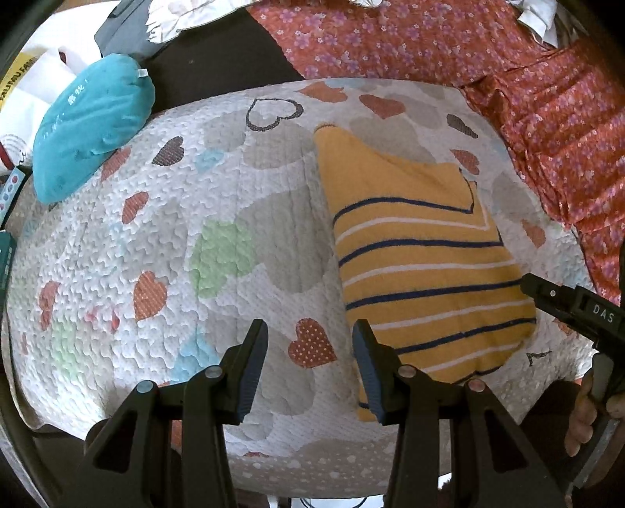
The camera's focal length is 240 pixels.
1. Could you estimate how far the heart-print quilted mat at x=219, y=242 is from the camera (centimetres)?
Approx. 26.3 centimetres.
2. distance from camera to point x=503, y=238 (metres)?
Approx. 0.264 metres.
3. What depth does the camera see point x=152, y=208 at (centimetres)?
Approx. 29.9 centimetres.
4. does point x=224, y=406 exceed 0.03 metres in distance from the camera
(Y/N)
Y.
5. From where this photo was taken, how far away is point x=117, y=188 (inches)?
Approx. 12.9 inches.
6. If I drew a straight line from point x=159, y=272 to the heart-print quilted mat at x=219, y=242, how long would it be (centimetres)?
Approx. 8.7 centimetres.
